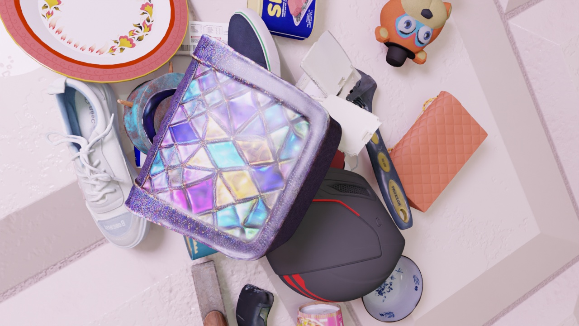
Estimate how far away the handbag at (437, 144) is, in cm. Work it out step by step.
Opposite edges: (476, 121), (409, 205)
Actual size ≈ 18.0 cm
Apparent size = √((476 − 409)² + (205 − 121)²) = 107 px
Focal length ≈ 420 px
Distance from the camera = focal length × actual size ÷ apparent size = 420 × 18.0 ÷ 107 = 70.7 cm
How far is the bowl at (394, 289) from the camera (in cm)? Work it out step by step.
Opposite edges: (418, 266), (371, 316)
Actual size ≈ 11.5 cm
Apparent size = √((418 − 371)² + (316 − 266)²) = 69 px
Distance from the camera = focal length × actual size ÷ apparent size = 420 × 11.5 ÷ 69 = 70.0 cm
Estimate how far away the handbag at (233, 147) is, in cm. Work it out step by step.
Opposite edges: (277, 75), (197, 240)
Actual size ≈ 20.9 cm
Apparent size = √((277 − 197)² + (240 − 75)²) = 183 px
Distance from the camera = focal length × actual size ÷ apparent size = 420 × 20.9 ÷ 183 = 48.0 cm
